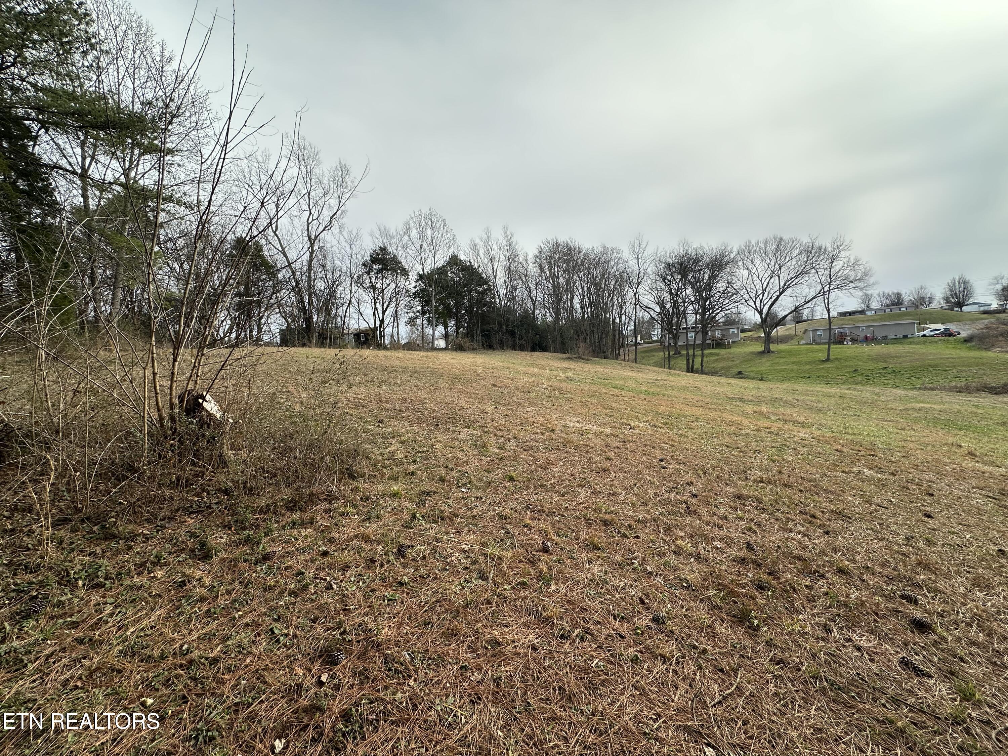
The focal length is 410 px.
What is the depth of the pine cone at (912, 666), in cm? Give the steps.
Edge pixels: (898, 659), (931, 677)
Actual span ≈ 19.1 cm
Span in the image = sqrt((931 - 898)^2 + (677 - 659)^2) = 38 px
Depth = focal length * actual span / span in the image = 410 * 19.1 / 38 = 206.1 cm
